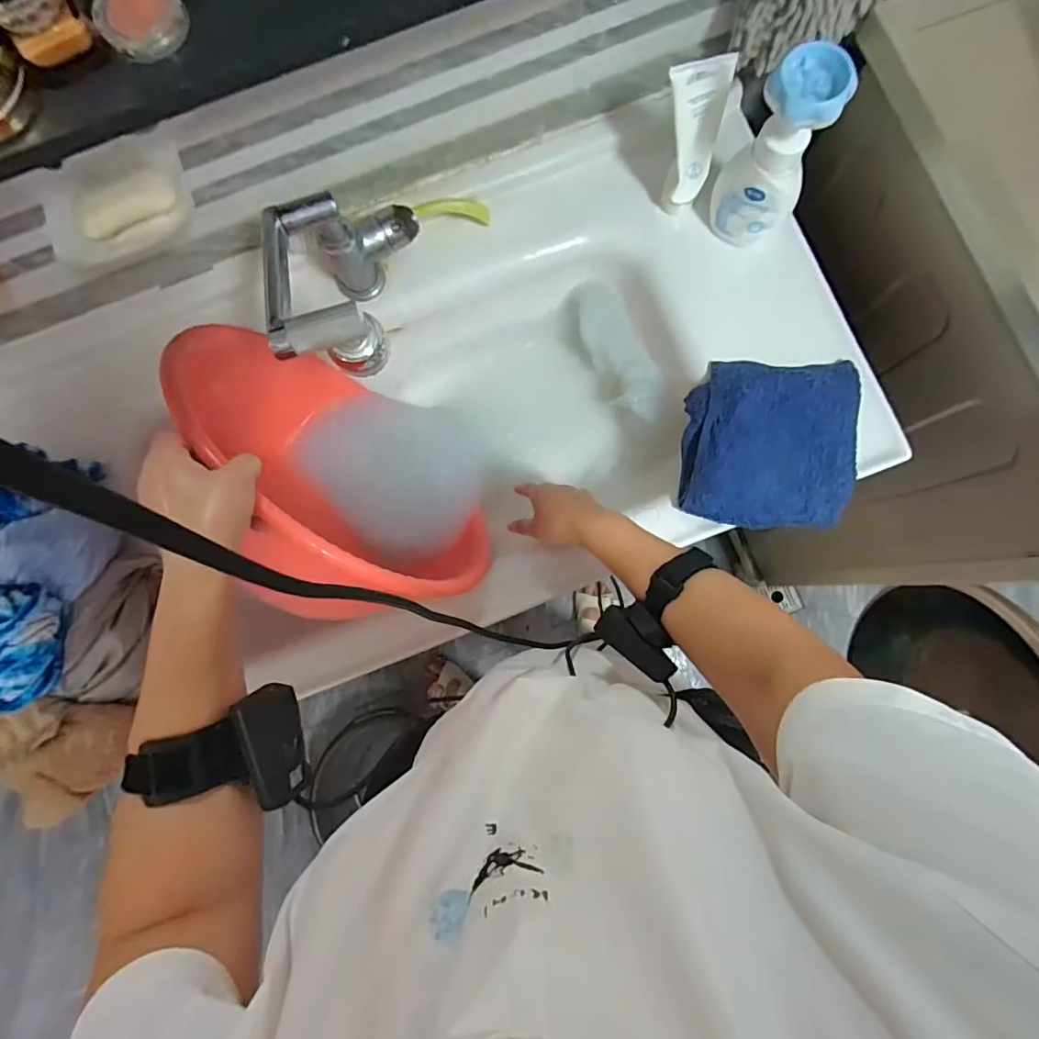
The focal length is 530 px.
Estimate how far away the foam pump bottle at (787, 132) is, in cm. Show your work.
Edge pixels: (833, 43), (728, 243)
Actual span ≈ 22.8 cm
Apparent span = √((833 - 728)² + (243 - 43)²) = 226 px
Depth = focal length · actual span / apparent span = 530 · 22.8 / 226 = 53.5 cm
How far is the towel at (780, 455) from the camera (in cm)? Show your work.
Edge pixels: (680, 446), (856, 445)
Actual span ≈ 19.3 cm
Apparent span = √((856 - 680)² + (446 - 445)²) = 176 px
Depth = focal length · actual span / apparent span = 530 · 19.3 / 176 = 58.1 cm
